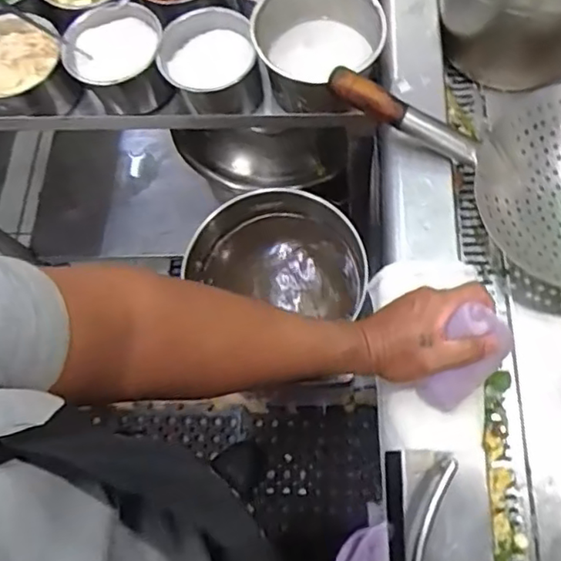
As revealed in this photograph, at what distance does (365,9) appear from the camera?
0.71m

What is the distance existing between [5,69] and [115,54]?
13.7cm

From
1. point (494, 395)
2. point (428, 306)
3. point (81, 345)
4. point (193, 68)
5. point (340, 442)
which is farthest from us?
point (340, 442)

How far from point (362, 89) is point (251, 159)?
1.324 ft

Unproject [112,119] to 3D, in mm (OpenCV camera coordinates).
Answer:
(-212, -205, 770)

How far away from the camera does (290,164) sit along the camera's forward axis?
3.281 feet

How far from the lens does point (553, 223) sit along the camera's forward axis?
650 millimetres

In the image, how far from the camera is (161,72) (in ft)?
2.33

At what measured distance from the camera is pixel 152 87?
0.76m

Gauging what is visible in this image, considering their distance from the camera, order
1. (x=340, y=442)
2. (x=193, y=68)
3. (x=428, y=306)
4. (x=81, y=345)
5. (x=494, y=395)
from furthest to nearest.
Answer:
(x=340, y=442) > (x=193, y=68) > (x=494, y=395) > (x=428, y=306) > (x=81, y=345)

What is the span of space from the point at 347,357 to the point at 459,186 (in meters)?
0.29

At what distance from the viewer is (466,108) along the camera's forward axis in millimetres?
731

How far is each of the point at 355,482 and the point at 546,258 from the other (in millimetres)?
843

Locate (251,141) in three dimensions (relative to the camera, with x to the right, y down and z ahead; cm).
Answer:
(-4.8, -23.4, 99.4)

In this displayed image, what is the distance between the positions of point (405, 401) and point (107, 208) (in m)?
1.04

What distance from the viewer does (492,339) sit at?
0.53 m

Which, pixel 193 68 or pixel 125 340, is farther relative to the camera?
pixel 193 68

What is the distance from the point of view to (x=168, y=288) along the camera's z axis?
444 mm

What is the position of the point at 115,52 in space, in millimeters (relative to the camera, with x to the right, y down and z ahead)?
(-202, -281, 736)

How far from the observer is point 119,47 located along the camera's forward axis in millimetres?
738

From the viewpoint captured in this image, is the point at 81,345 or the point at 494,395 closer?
the point at 81,345

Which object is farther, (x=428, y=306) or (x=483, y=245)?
(x=483, y=245)

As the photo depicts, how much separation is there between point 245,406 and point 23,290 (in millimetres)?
1055
